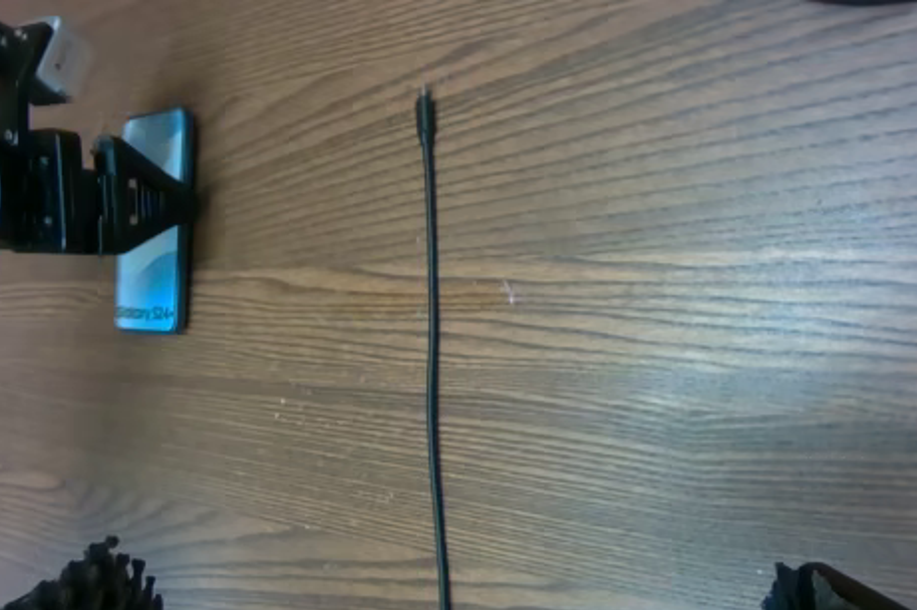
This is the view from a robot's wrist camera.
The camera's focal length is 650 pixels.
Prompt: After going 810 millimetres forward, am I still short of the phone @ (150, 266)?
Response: No.

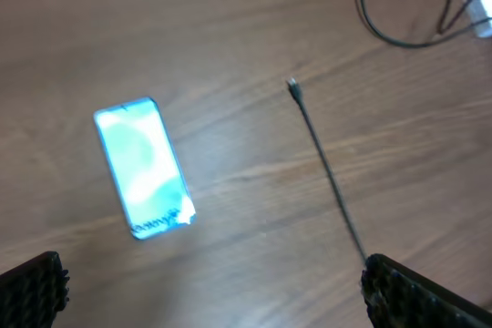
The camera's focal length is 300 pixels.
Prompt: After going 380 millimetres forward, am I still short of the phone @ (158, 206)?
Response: No.

